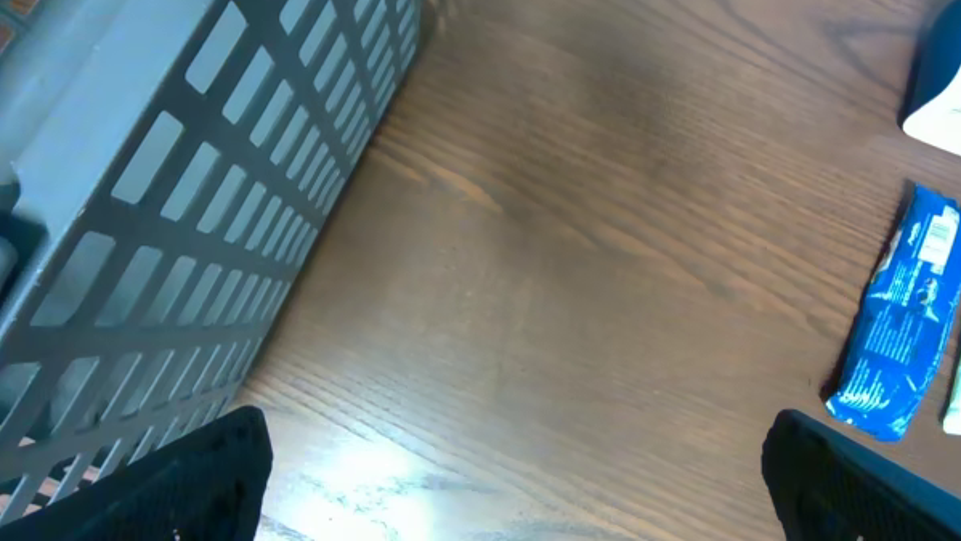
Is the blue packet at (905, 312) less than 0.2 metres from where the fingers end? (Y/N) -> N
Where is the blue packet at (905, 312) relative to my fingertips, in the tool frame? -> 0.285 metres to the right, then 0.131 metres down, then 0.248 metres forward
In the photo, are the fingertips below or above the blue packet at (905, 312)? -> below
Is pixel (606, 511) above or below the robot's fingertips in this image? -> below
